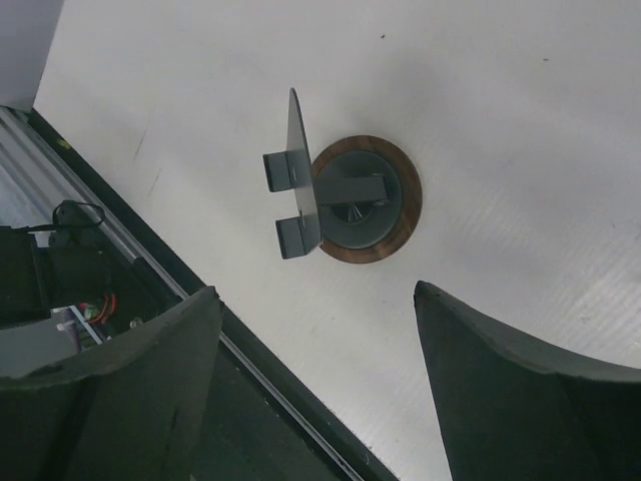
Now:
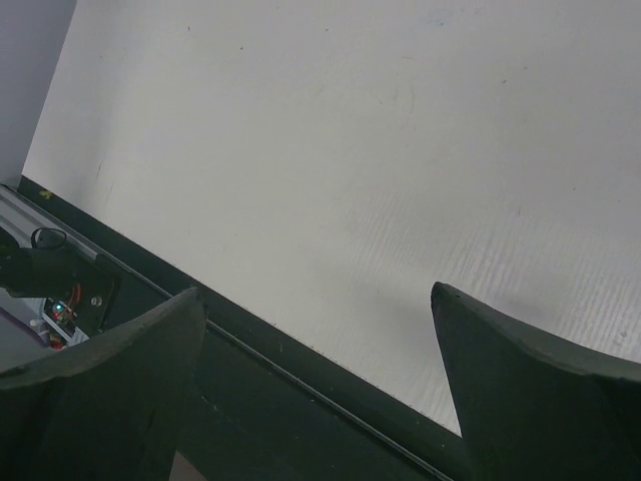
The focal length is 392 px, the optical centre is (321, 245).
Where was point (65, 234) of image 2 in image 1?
[97, 219]
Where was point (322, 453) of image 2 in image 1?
out of view
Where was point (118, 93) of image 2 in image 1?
[172, 40]
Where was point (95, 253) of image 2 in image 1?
[134, 255]
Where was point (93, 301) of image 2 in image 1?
[132, 324]
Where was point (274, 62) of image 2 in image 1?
[437, 88]
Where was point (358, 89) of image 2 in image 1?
[575, 193]
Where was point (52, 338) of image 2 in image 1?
[78, 331]
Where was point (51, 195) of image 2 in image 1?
[70, 149]
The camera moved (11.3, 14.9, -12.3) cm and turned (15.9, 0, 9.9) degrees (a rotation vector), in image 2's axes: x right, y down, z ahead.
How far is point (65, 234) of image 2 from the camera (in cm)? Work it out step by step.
In image 1: (97, 219)
Lens distortion: small
With the camera's turn undone = (97, 219) rotated by (-15.9, 0, -9.9) degrees = (98, 369)
Disparity in y = 369 − 234 = 135 px
Pixels from centre = 369 − 245 = 124 px
Depth = (focal length × move down − pixels from centre × move ahead) ÷ disparity = (392 × 14.9 − 124 × (-12.3)) ÷ 135 = (5840.8 − (-1525.2)) ÷ 135 = 7366 ÷ 135 = 54.6 cm
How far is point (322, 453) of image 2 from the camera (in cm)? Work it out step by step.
In image 1: out of view, so can't triangulate
Estimated depth ≈ 32.2 cm
